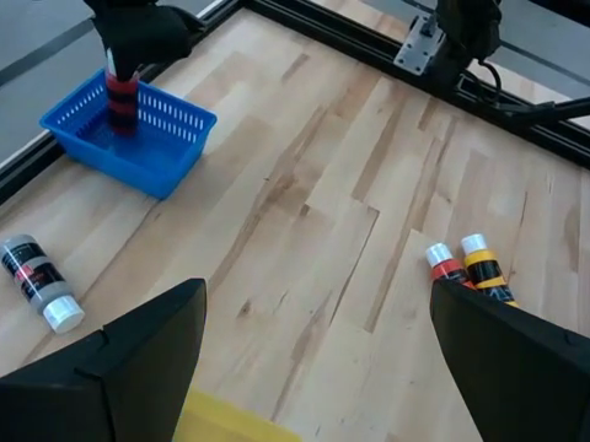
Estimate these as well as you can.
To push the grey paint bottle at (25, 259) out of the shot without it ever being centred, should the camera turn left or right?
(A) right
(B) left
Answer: (A)
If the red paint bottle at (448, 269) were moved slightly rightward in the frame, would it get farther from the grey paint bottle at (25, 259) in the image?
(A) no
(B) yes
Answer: (B)
